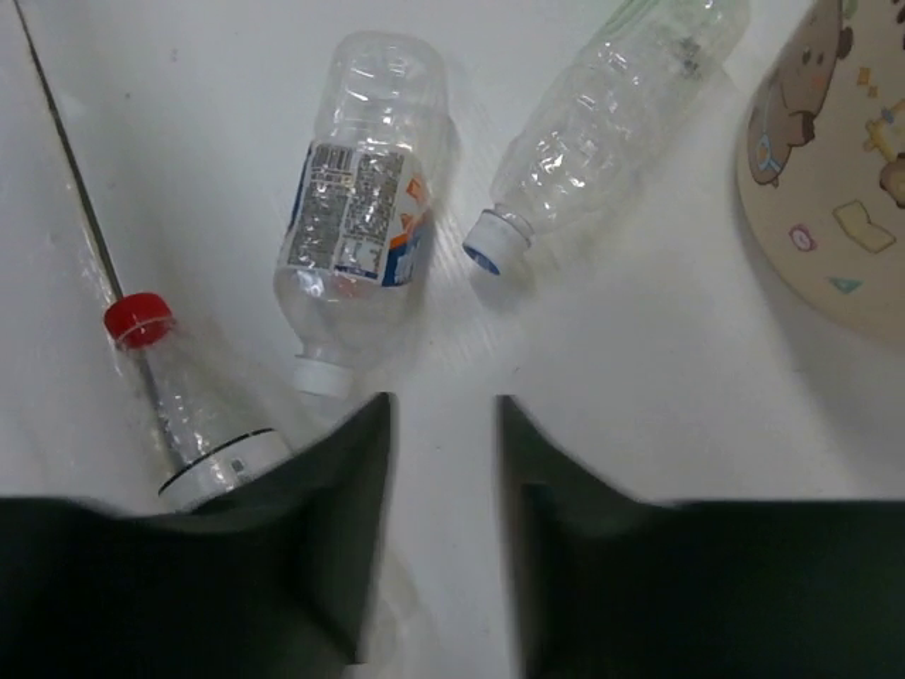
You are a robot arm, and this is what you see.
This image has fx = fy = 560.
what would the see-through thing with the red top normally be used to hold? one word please drinks
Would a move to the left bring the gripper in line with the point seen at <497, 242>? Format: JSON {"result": false}
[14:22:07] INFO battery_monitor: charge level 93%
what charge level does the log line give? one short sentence the charge level is 93%.
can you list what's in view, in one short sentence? there are three clear plastic bottles, a beige object with cartoon pictures on it, and two dark gripper fingers on a white surface.
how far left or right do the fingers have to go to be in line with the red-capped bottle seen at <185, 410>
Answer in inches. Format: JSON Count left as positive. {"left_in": 6.2}
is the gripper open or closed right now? it's open
